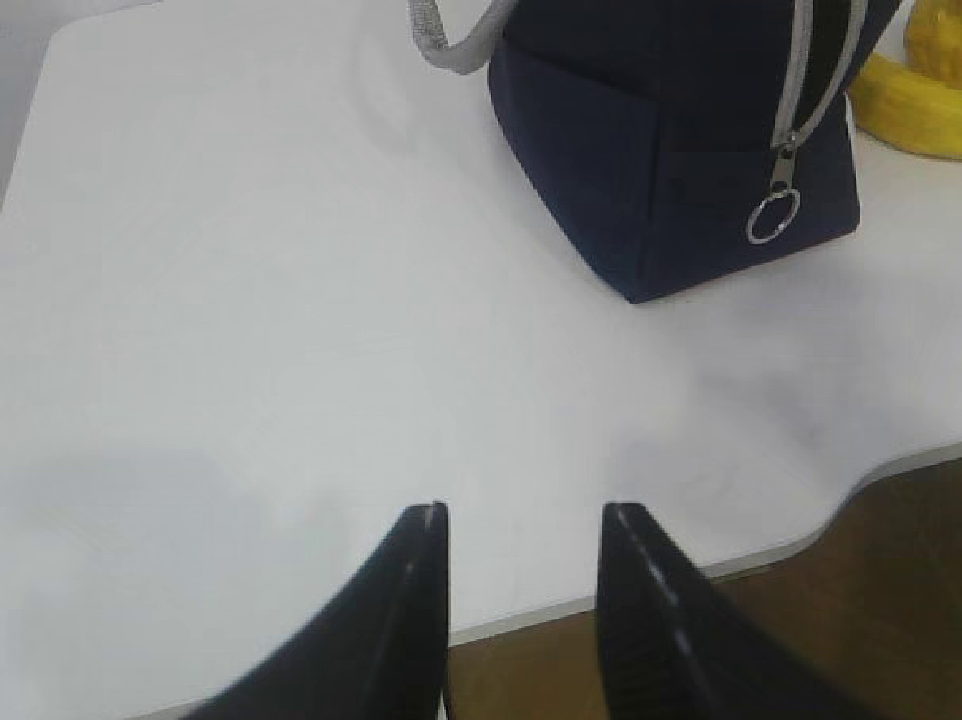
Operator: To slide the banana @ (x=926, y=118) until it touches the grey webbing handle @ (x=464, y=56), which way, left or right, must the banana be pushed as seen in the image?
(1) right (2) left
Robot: (2) left
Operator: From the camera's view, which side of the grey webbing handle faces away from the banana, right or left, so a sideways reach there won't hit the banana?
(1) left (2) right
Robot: (1) left
